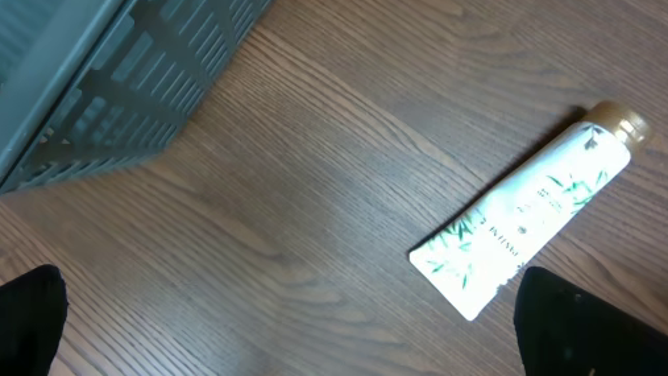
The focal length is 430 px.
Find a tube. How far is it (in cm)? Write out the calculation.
Location: (473, 256)
Endpoints: (437, 289), (624, 107)
Apparent size = √((624 − 437)² + (289 − 107)²) = 261 px
Physical size ≈ 21.5 cm
Depth = focal length × physical size ÷ apparent size = 430 × 21.5 ÷ 261 = 35.4 cm
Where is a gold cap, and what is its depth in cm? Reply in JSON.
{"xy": [614, 116], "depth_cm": 34.6}
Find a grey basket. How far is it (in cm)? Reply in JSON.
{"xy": [61, 13], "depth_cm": 14.0}
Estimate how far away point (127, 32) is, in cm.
17.2
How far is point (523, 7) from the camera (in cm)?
40.0
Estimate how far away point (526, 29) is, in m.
0.398
